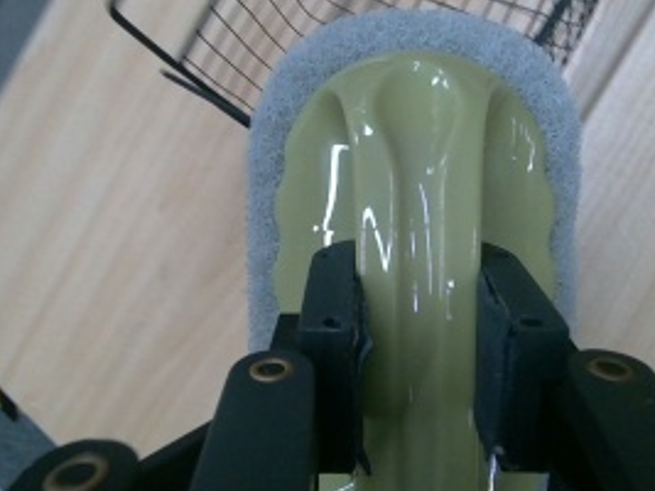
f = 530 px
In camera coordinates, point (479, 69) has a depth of 9.0 centimetres.
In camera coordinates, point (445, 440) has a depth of 8.3 centimetres.
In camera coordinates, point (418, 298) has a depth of 8.5 centimetres.
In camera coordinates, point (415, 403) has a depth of 8.4 centimetres.
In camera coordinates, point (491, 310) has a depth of 7.9 centimetres.
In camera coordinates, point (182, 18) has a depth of 35.9 centimetres.
